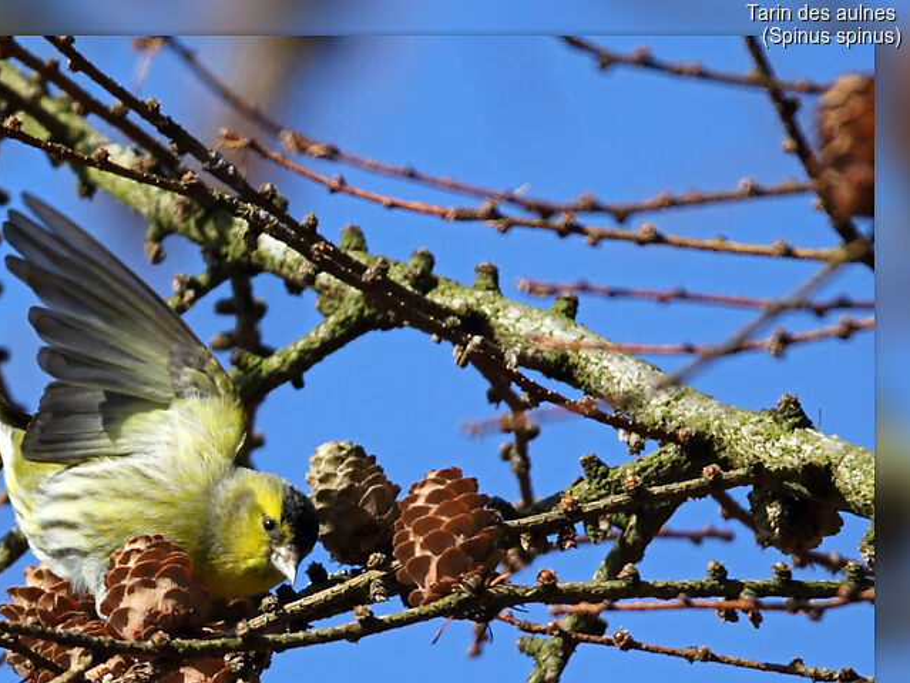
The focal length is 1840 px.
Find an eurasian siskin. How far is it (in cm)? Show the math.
Pixel: (133, 429)
Endpoints: (4, 224), (238, 595)
Size in the image = √((238 − 4)² + (595 − 224)²) = 439 px
True size ≈ 11.9 cm
Distance = focal length × true size / size in the image = 1840 × 11.9 / 439 = 49.9 cm
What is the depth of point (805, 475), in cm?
40.5
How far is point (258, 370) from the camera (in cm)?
51.8
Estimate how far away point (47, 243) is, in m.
0.480
